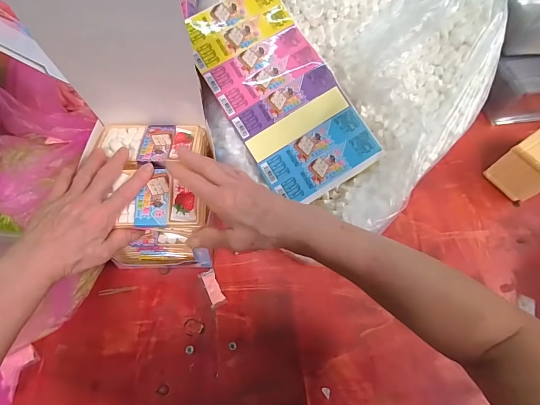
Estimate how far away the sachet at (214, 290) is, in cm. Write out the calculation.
Edges: (205, 271), (219, 304)
True size ≈ 5.3 cm
Size in pixels = √((219 - 205)² + (304 - 271)²) = 36 px
Focal length ≈ 320 px
Depth = focal length × true size / size in pixels = 320 × 5.3 / 36 = 47.1 cm
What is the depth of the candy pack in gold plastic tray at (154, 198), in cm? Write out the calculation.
Edges: (119, 216), (206, 216)
True size ≈ 10.1 cm
Size in pixels = 206 - 119 = 87 px
Depth = focal length × true size / size in pixels = 320 × 10.1 / 87 = 37.1 cm
